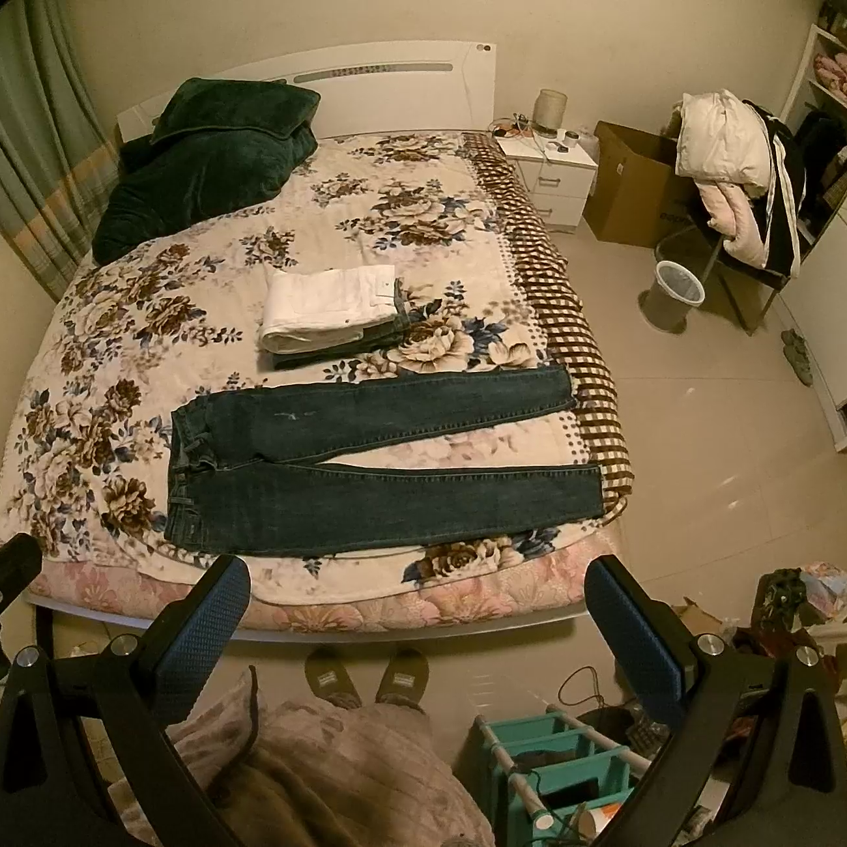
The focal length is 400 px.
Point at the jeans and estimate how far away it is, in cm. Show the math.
Position in the image: (251, 487)
Edge pixels: (372, 380), (386, 546)
Apparent size = √((386 - 372)² + (546 - 380)²) = 167 px
Real size ≈ 34.1 cm
Distance from the camera = focal length × real size / apparent size = 400 × 34.1 / 167 = 81.7 cm
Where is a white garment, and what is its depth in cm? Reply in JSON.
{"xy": [324, 310], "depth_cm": 80.2}
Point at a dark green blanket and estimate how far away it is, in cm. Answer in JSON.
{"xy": [223, 148], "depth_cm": 105.4}
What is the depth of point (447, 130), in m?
1.478
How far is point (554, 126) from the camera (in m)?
1.493
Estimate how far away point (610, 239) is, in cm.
184.1
